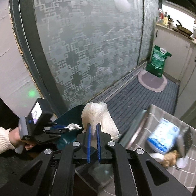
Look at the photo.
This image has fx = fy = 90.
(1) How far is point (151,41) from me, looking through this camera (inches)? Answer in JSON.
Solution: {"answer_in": 41}
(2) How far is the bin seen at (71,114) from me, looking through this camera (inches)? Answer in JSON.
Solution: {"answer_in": 18}
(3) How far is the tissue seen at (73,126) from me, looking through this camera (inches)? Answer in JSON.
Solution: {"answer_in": 14}
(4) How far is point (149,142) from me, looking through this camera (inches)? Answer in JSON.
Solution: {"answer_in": 6}
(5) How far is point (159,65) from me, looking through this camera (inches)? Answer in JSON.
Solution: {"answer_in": 40}
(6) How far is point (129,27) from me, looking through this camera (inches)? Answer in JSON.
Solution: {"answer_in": 20}
